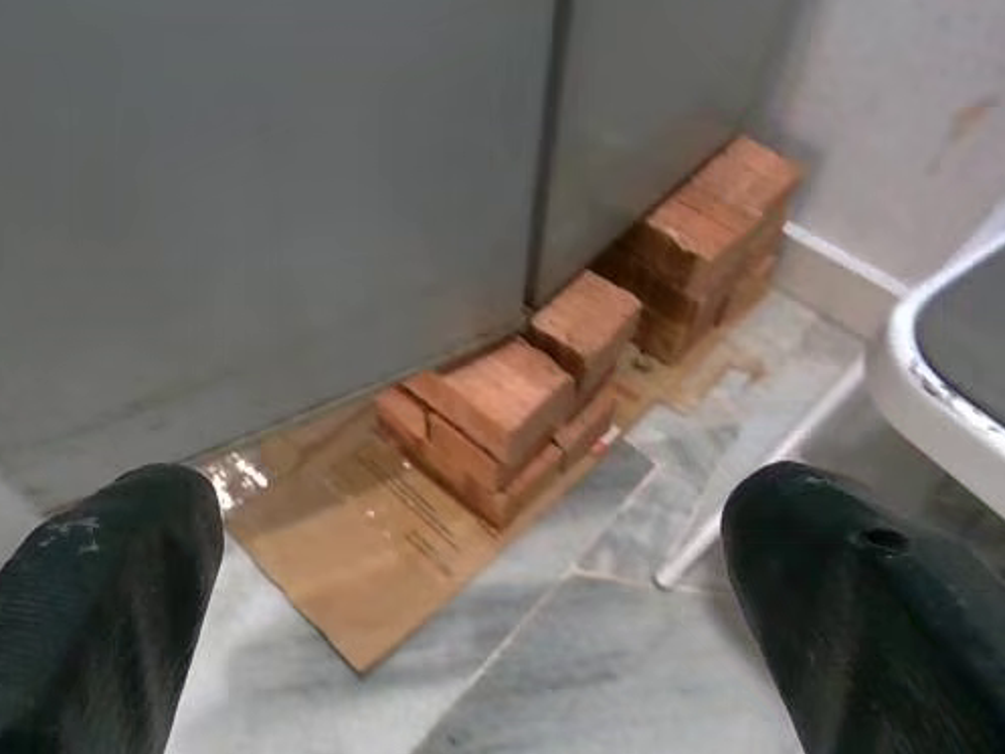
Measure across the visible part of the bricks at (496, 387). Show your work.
Physical size ~ 10.1 cm
Endpoints: (460, 429), (533, 345)
Size in the image = sqrt((533 - 460)**2 + (429 - 345)**2) = 111 px
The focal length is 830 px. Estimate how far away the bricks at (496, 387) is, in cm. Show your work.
Distance from the camera = focal length * physical size / size in the image = 830 * 10.1 / 111 = 75.5 cm
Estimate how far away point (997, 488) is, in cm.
43.6
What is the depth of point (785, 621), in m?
0.088
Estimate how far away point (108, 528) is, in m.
0.075
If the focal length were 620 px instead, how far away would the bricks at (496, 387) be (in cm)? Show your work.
Distance from the camera = focal length * physical size / size in the image = 620 * 10.1 / 111 = 56.4 cm
